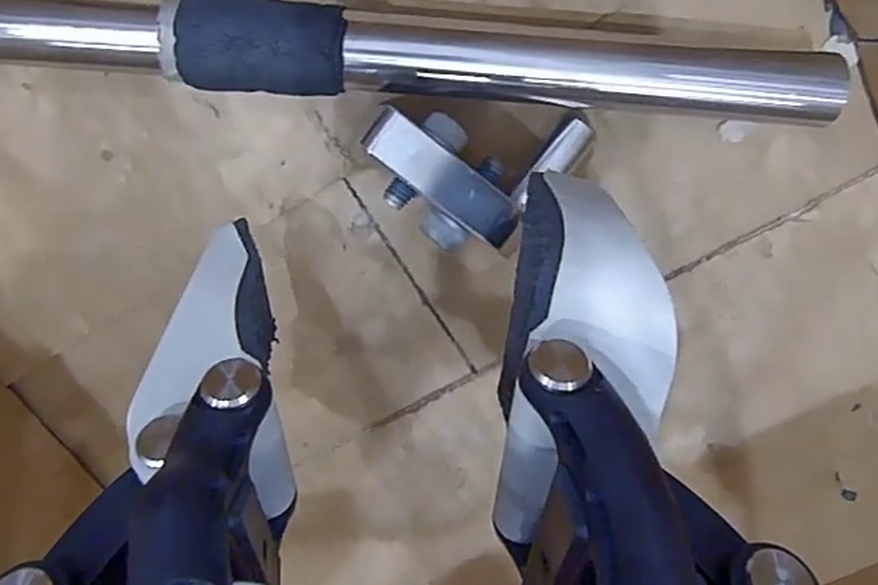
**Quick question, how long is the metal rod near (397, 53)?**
10.9 centimeters.

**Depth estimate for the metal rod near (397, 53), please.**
13.6 centimeters.

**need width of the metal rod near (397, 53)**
1.6 centimeters.

